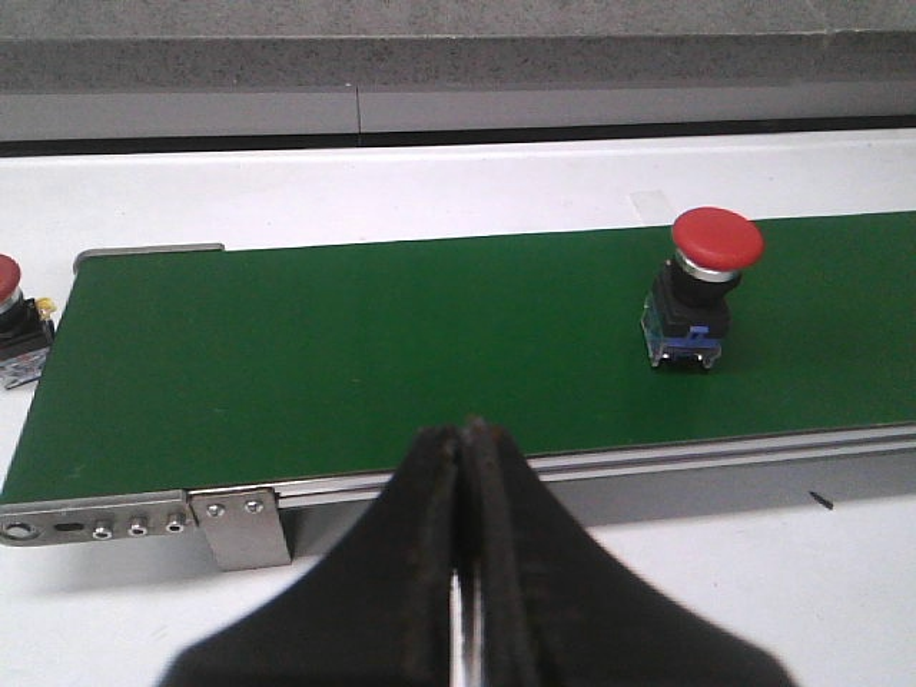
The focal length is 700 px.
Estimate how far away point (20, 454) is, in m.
0.298
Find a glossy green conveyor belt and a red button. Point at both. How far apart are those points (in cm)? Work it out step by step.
Glossy green conveyor belt: at (246, 365), depth ≈ 33.7 cm
Red button: at (717, 239), depth ≈ 30.3 cm
Difference across the image ≈ 22.0 cm
Depth difference = 33.7 − 30.3 = 3.4 cm
Total distance = √(difference across the image² + depth difference²) = √(22.0² + 3.4²) = 22.3 cm
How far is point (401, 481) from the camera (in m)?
0.095
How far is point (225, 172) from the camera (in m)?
0.555
